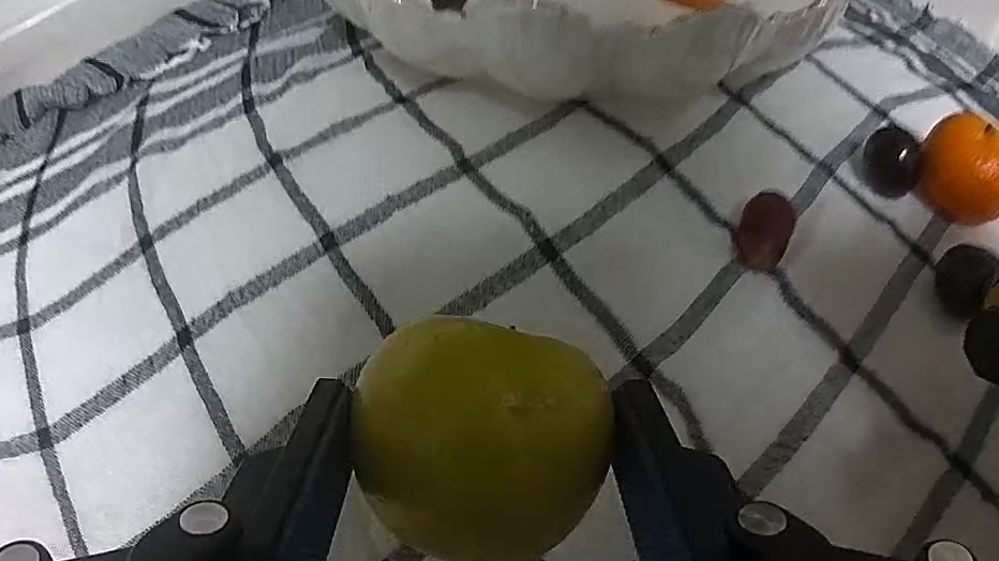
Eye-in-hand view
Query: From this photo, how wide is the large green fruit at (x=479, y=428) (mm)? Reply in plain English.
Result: The width of the large green fruit at (x=479, y=428) is 42 millimetres.
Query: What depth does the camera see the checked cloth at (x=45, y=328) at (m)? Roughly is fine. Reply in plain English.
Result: In this image, the depth of the checked cloth at (x=45, y=328) is roughly 0.21 metres.
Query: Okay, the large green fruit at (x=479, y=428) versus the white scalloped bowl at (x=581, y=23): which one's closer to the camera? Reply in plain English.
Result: From the camera's viewpoint, the closer of the large green fruit at (x=479, y=428) and the white scalloped bowl at (x=581, y=23) is the large green fruit.
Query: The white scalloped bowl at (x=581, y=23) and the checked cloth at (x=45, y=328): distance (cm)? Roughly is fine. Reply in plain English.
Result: The 3D distance between the white scalloped bowl at (x=581, y=23) and the checked cloth at (x=45, y=328) comes to 22 centimetres.
